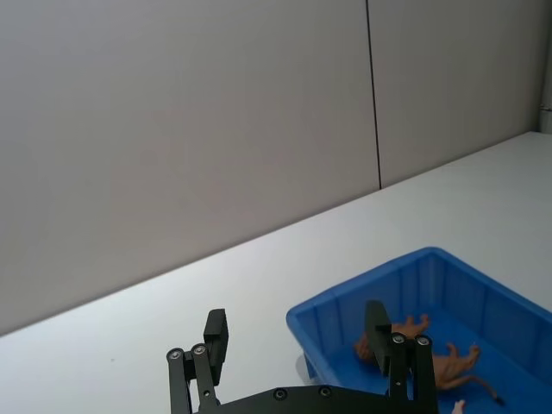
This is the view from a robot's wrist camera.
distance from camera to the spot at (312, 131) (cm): 55.6
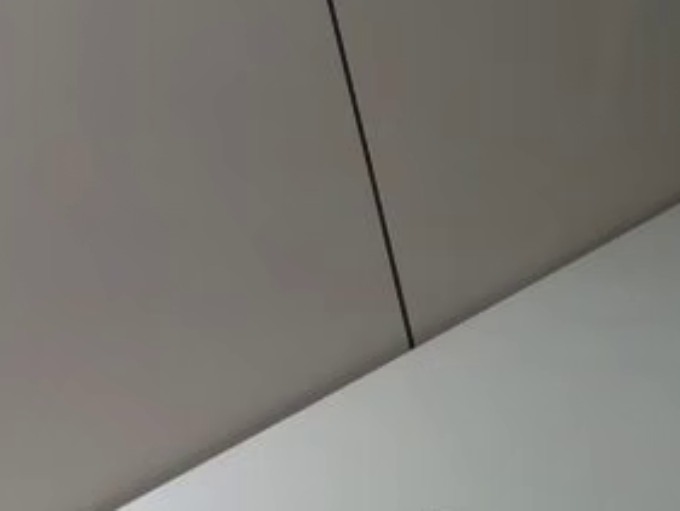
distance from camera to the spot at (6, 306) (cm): 49.8
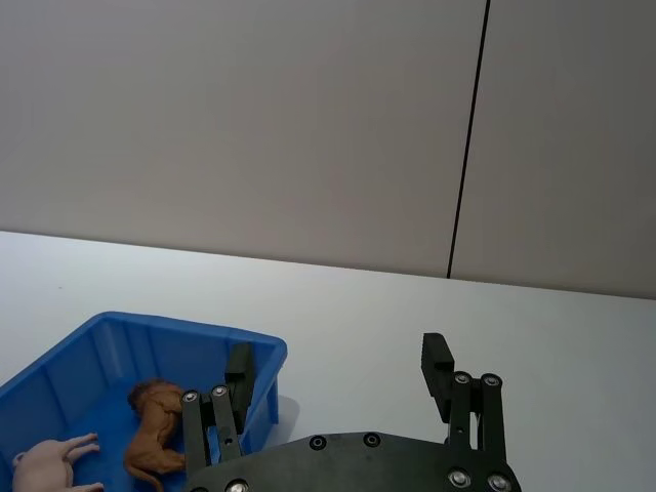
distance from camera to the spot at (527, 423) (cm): 33.9
